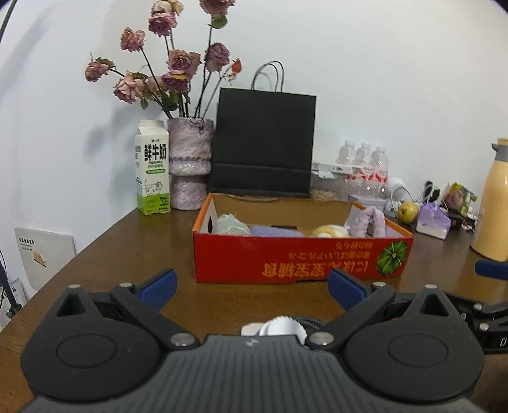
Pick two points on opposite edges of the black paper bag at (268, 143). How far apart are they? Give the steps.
Physical size: about 25.9 cm
Edge pixels: (212, 140), (312, 147)
Apparent size = sqrt((312 - 212)^2 + (147 - 140)^2) = 100 px
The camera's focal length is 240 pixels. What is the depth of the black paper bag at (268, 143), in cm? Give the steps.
Depth = focal length * physical size / apparent size = 240 * 25.9 / 100 = 62.2 cm
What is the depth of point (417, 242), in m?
0.48
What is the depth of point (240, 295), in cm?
27.9
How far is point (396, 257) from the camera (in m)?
0.31
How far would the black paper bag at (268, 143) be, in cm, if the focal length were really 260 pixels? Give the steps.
Depth = focal length * physical size / apparent size = 260 * 25.9 / 100 = 67.3 cm
